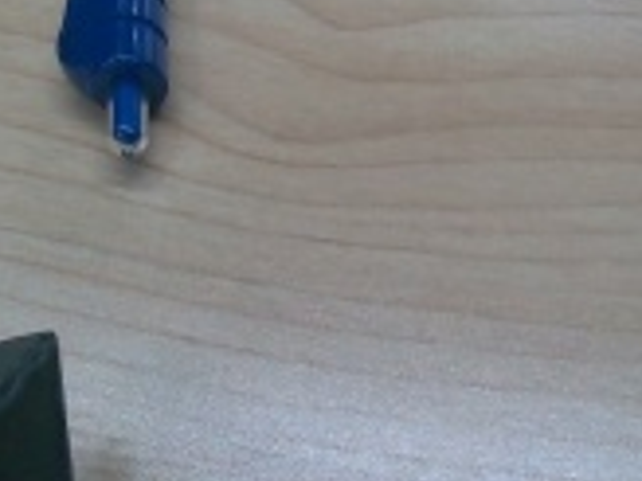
Input: Where along the depth axis is pixel (495, 318), counting from the camera, in m?
Output: 0.114 meters
Input: distance camera pixel (416, 314)
Report lengths in m.
Output: 0.115 meters
Input: What's the depth of pixel (628, 52) in this frame, in m?
Output: 0.139 meters
Input: the camera and pixel (68, 396) more than 0.055 meters apart? (Y/N)
Output: Y
